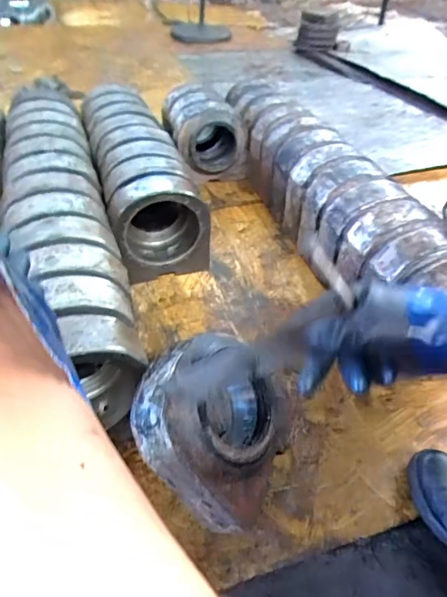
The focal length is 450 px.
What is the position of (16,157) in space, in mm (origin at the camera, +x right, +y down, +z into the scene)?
(-517, -352, 1112)

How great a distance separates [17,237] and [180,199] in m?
0.347

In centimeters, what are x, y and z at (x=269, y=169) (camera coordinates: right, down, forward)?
(14.8, -41.0, 141.9)

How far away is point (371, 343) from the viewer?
0.366 m

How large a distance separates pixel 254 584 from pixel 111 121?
1210mm

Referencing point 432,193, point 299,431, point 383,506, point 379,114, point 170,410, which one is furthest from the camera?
point 379,114

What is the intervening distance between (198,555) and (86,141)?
43.51 inches

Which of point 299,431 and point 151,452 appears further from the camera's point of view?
point 299,431

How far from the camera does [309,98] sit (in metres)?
2.626

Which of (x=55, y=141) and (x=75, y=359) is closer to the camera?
(x=75, y=359)

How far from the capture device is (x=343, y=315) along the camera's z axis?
0.394 metres

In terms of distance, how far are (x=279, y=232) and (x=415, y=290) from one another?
963 mm

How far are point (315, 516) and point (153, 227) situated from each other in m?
0.808

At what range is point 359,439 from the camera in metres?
0.794

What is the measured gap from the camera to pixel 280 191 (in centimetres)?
134.3

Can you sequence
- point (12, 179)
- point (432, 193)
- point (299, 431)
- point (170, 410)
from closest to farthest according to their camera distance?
point (170, 410)
point (299, 431)
point (12, 179)
point (432, 193)

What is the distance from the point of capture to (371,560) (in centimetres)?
64.9

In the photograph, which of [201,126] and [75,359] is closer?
[75,359]

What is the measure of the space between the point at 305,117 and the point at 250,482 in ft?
3.638

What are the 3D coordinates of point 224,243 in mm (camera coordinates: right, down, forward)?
(3, -157, 1271)

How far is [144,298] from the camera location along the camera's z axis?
107.2 cm

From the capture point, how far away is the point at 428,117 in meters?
2.181

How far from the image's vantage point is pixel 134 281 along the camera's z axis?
111.4 centimetres
